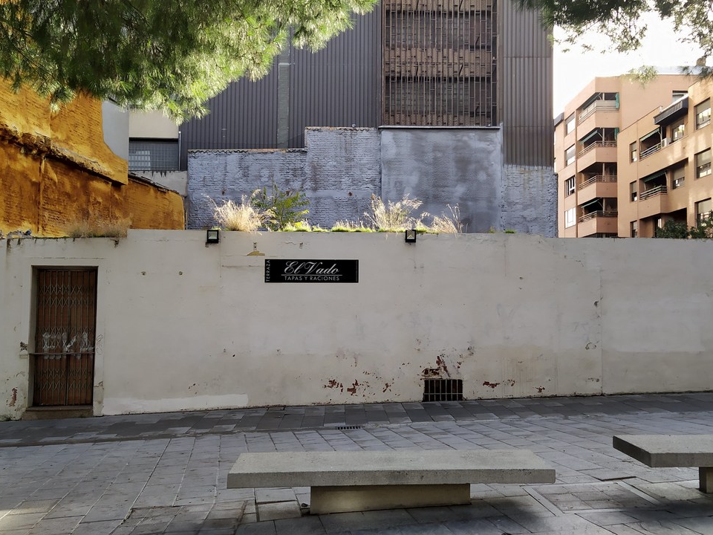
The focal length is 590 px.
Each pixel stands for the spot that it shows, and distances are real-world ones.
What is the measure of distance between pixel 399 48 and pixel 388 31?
865 millimetres

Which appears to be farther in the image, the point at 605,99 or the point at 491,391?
the point at 605,99

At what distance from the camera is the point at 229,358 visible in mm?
9953

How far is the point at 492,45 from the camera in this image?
22.8m

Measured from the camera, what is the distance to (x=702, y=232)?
42.3 feet

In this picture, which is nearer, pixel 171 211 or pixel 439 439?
pixel 439 439

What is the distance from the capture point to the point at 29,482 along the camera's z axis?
6001 mm

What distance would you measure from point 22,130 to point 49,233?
83.7 inches

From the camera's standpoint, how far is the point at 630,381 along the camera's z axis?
1011 cm

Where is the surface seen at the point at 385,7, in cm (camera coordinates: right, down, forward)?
(117, -1023, 2331)

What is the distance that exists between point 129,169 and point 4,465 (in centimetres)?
1974

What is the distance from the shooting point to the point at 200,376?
9925 millimetres

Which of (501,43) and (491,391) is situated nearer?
(491,391)

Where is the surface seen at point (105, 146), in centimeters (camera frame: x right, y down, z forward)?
(-634, -305, 1537)

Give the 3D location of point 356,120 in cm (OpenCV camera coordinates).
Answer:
(0, -580, 2335)

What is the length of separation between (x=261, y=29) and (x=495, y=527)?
6219 mm

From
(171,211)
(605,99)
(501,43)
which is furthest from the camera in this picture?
(605,99)

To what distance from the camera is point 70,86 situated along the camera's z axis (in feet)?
23.5

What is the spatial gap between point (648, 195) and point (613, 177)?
6.04 meters

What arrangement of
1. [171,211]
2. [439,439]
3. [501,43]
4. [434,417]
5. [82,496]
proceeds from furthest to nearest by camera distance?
[501,43] → [171,211] → [434,417] → [439,439] → [82,496]

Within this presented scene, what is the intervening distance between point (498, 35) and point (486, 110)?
9.69 ft

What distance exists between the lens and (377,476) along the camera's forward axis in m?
4.17

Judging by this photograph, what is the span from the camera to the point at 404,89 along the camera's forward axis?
2304 centimetres
